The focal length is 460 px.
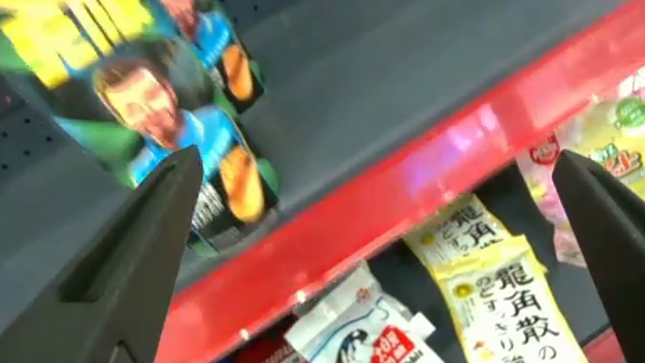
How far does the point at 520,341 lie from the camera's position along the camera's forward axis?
526mm

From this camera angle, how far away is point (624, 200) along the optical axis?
0.10 metres

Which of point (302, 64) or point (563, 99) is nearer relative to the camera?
point (563, 99)

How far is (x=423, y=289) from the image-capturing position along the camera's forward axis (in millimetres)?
641

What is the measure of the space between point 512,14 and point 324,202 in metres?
0.17

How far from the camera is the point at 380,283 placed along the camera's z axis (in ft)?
2.24

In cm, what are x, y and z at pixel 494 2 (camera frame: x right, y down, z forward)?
(11.7, -12.2, 30.6)

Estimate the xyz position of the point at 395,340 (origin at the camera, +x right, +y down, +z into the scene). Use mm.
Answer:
(92, 199, 572)

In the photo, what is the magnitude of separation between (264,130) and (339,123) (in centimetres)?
6.1

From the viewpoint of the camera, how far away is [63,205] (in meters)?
0.38

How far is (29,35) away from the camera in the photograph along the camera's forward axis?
168 millimetres

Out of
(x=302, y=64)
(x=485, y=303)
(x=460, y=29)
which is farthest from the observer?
(x=485, y=303)

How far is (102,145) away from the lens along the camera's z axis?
0.20m

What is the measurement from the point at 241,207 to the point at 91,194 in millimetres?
201

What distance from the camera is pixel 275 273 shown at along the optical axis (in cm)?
24.5

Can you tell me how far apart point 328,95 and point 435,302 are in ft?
1.34

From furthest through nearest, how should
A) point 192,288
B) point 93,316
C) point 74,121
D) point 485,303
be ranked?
point 485,303, point 192,288, point 74,121, point 93,316

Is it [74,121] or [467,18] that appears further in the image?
[467,18]

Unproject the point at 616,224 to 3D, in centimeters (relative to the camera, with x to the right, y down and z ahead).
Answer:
(6.5, 1.0, 9.8)

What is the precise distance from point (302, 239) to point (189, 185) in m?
0.13

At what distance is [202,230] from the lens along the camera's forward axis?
233 millimetres

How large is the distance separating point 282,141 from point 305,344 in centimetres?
39.5

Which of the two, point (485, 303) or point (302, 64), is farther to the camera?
point (485, 303)
